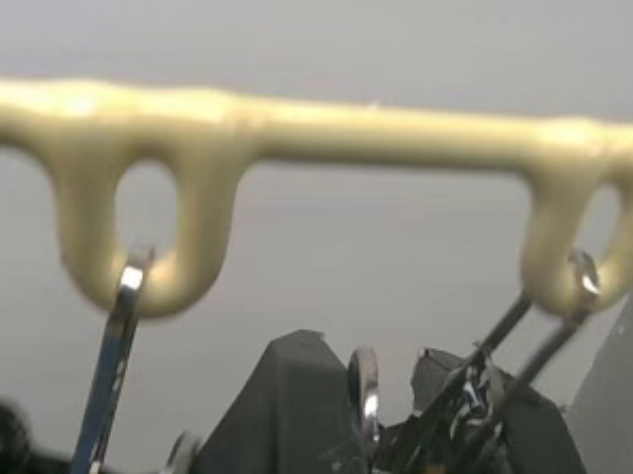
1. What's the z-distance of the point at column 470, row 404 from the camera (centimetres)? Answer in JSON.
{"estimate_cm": 8}
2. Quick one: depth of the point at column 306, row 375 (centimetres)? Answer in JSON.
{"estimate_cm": 8}
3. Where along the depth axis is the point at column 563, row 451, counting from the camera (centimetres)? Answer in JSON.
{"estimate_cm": 7}
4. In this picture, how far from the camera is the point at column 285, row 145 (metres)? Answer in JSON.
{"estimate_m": 0.08}
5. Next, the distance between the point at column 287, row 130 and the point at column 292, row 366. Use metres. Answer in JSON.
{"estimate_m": 0.02}
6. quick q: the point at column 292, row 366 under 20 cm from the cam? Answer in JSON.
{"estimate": true}
